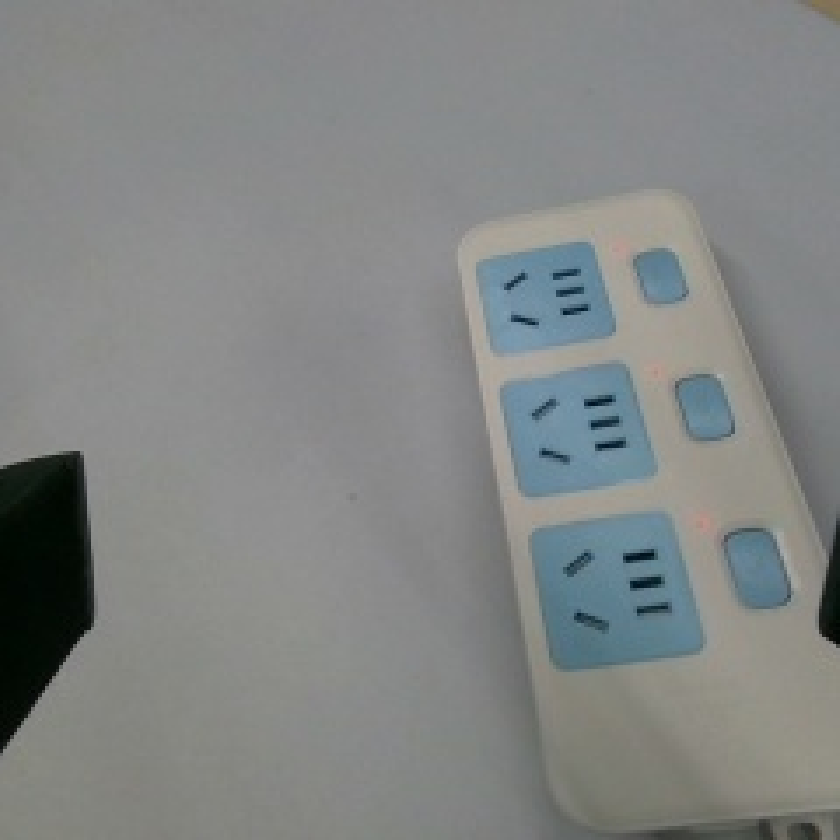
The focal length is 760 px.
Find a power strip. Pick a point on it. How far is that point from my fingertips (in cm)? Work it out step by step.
Where the fingertips would meet: pixel (437, 464), depth ≈ 11.2 cm
Power strip: pixel (708, 712), depth ≈ 16.1 cm
Ahead = object depth − fingertip depth = 16.1 − 11.2 = 4.9 cm
Right of the fingertips ≈ 6.2 cm
Down from the fingertips ≈ 5.6 cm
Distance = √(ahead² + right² + down²) = √(4.9² + 6.2² + 5.6²) = 9.7 cm
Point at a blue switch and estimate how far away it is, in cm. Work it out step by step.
Location: (757, 565)
Opposite edges: (744, 529), (770, 606)
Apparent size = √((770 − 744)² + (606 − 529)²) = 81 px
Actual size ≈ 1.8 cm
Depth = focal length × actual size ÷ apparent size = 760 × 1.8 ÷ 81 = 16.9 cm
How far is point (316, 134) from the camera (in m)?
0.30
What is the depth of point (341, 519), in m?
0.23
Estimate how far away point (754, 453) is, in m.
0.18
